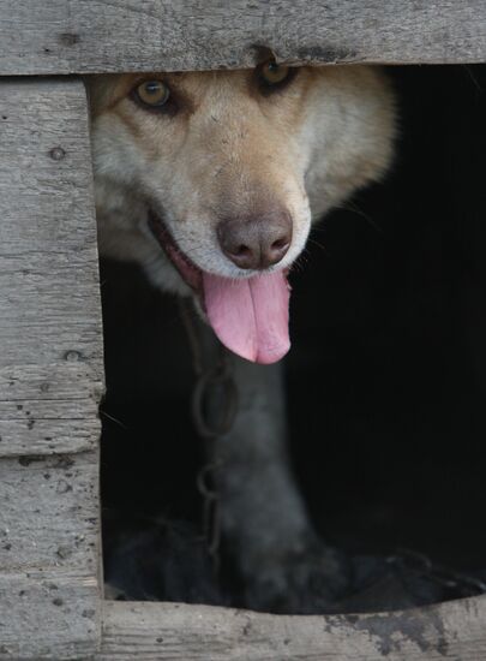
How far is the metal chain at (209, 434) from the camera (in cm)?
335.9
